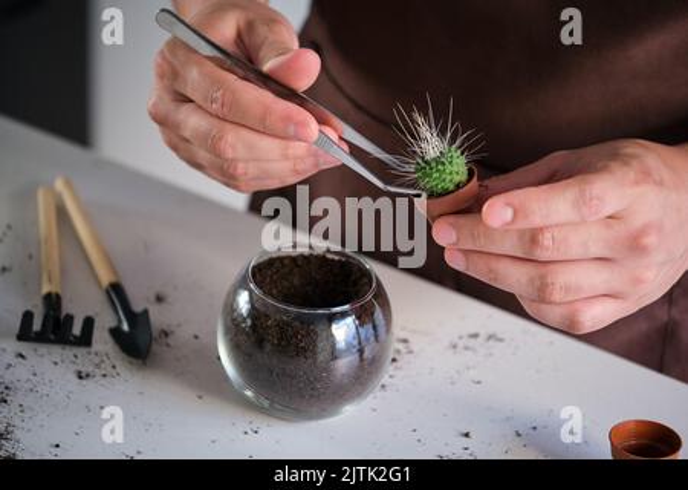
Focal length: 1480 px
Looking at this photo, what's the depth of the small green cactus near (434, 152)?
About 86.2 centimetres

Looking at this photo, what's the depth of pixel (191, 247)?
About 104.1 centimetres

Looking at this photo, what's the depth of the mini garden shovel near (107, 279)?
About 97.3 centimetres

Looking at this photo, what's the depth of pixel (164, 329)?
About 94.7 centimetres

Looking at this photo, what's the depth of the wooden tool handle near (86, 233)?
About 101.3 centimetres

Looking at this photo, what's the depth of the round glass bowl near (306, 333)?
About 83.7 centimetres

